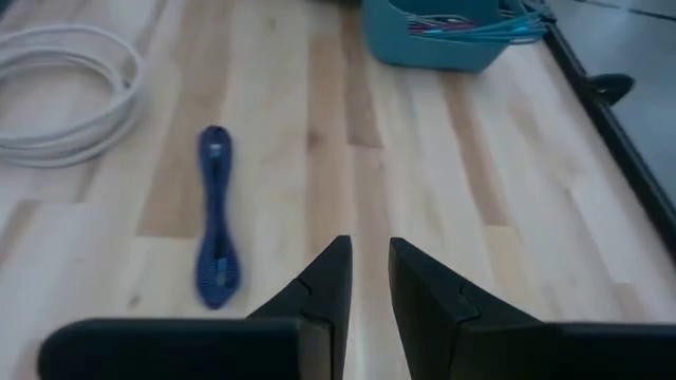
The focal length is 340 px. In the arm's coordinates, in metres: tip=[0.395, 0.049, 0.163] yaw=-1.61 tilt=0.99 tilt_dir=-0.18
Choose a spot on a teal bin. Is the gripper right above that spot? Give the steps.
Teal bin: at (402, 49)
Going straight down, the gripper lands at: (307, 352)
Gap right in the picture ≈ 0.094 m
Gap up in the picture ≈ 0.340 m
Picture right, in the arm's axes = (cos(yaw), sin(yaw)) = (cos(-1.61), sin(-1.61)) = (-0.039, -0.999)
Picture up, in the arm's axes = (-sin(yaw), cos(yaw)) = (0.999, -0.039)
Move = gap right · picture right + gap up · picture up = 0.094 · (-0.039, -0.999) + 0.340 · (0.999, -0.039) = (0.336, -0.107) m
Goal = tip + move = (0.395, 0.049) + (0.336, -0.107) = (0.731, -0.058) m
Length of the move = √(0.336² + (-0.107)²) = 0.353 m
Lined up (within 0.02 m)? 0.353 ≥ 0.02, so no
